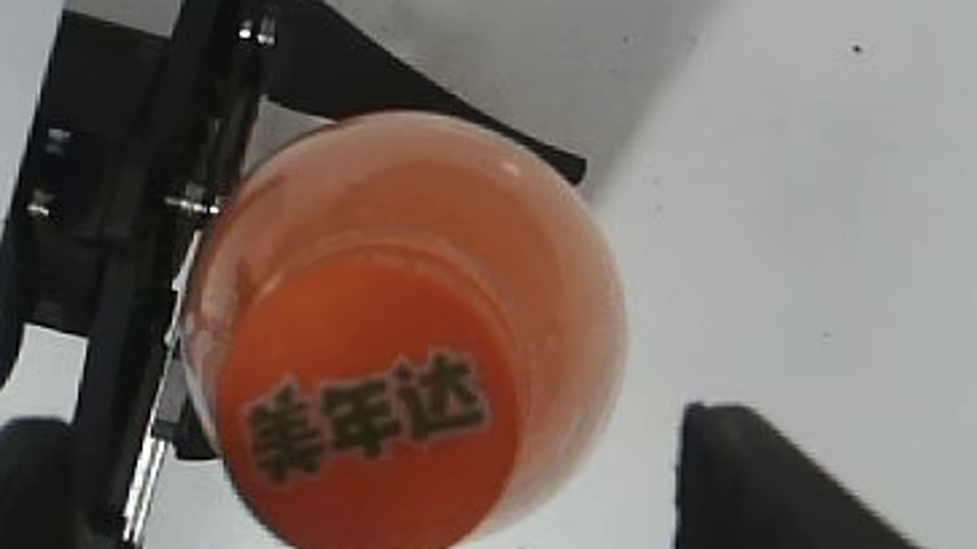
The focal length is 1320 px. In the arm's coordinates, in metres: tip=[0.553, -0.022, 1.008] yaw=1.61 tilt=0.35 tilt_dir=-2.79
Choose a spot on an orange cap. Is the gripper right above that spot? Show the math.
Orange cap: pixel (370, 410)
Spot straight below the gripper: (379, 516)
Offset right in the picture ≈ -0.001 m
Offset up in the picture ≈ 0.011 m
Picture right, in the arm's axes = (cos(yaw), sin(yaw)) = (cos(1.61), sin(1.61)) = (-0.039, 0.999)
Picture up, in the arm's axes = (-sin(yaw), cos(yaw)) = (-0.999, -0.039)
Move = offset right × picture right + offset up × picture up = -0.001 × (-0.039, 0.999) + 0.011 × (-0.999, -0.039) = (-0.011, -0.001) m
Goal = tip + move = (0.553, -0.022) + (-0.011, -0.001) = (0.542, -0.023) m
Length of the move = √((-0.011)² + (-0.001)²) = 0.011 m
Lined up (within 0.02 m)? 0.011 < 0.02, so yes
